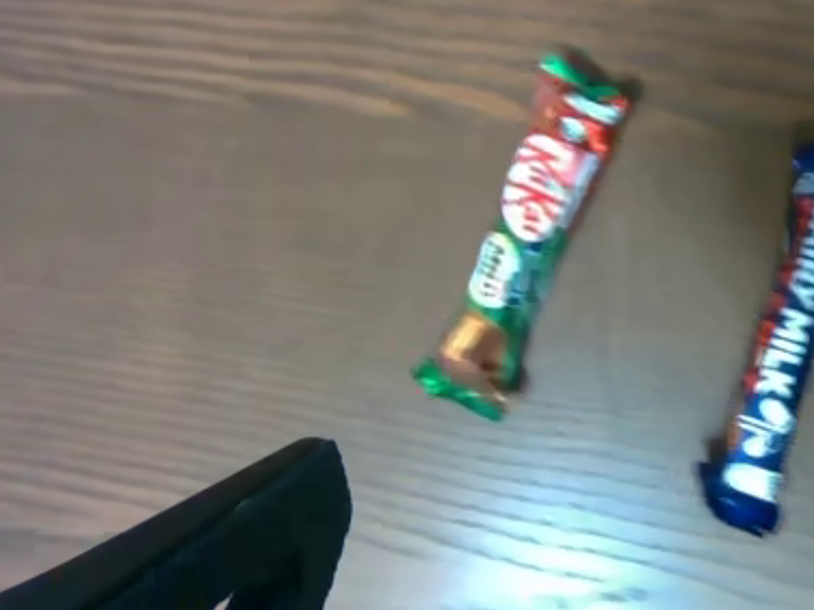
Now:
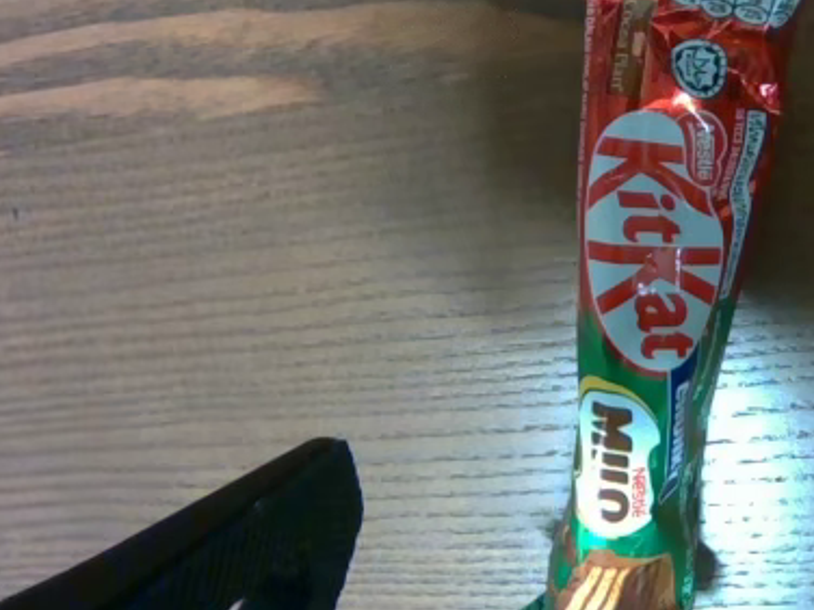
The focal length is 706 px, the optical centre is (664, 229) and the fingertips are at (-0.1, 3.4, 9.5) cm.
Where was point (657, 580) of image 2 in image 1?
[495, 339]
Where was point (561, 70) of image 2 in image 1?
[523, 124]
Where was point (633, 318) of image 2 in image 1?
[521, 214]
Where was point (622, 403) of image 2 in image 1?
[501, 244]
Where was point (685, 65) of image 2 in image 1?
[567, 128]
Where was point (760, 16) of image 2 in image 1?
[601, 117]
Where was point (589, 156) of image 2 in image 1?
[521, 149]
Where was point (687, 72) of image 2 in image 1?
[567, 130]
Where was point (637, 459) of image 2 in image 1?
[503, 272]
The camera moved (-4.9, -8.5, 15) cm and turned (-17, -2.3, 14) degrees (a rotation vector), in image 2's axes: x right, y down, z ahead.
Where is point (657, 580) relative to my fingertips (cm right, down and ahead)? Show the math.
In image 1: (495, 339)
Lens distortion: small
Without the rotation = (495, 339) rotated by (17, 2.3, -14) degrees = (532, 164)
Parallax in y = 164 - 580 = -416 px
Pixels from centre = 164 - 229 = -65 px
Depth = (focal length * move down - pixels from centre * move ahead) / parallax = (706 * (-8.5) - (-65) * 15) / (-416) = (-6001 - (-975)) / (-416) = -5026 / (-416) = 12.1 cm
Right of the camera = (x - centre x) * depth / focal length = (657 - 664) * 12.1 / 706 = -0.1 cm
Down from the camera = (y - centre y) * depth / focal length = (580 - 229) * 12.1 / 706 = 6.0 cm
Offset = (right, down, depth) - fingertips = (-0.1, 6.0, 12.1) - (-0.1, 3.4, 9.5) = (0.0, 2.6, 2.6) cm
Between the fingers? no
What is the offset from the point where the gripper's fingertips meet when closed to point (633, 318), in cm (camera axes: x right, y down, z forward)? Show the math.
In image 1: (521, 214)
Lens distortion: small
Without the rotation = (521, 214) rotated by (17, 2.3, -14) degrees = (519, 34)
Parallax in y = 34 - 318 = -284 px
Pixels from centre = 34 - 229 = -195 px
Depth = (focal length * move down - pixels from centre * move ahead) / parallax = (706 * (-8.5) - (-195) * 15) / (-284) = (-6001 - (-2925)) / (-284) = -3076 / (-284) = 10.8 cm
Right of the camera = (x - centre x) * depth / focal length = (633 - 664) * 10.8 / 706 = -0.5 cm
Down from the camera = (y - centre y) * depth / focal length = (318 - 229) * 10.8 / 706 = 1.4 cm
Offset = (right, down, depth) - fingertips = (-0.5, 1.4, 10.8) - (-0.1, 3.4, 9.5) = (-0.4, -2.0, 1.3) cm
Between the fingers? no
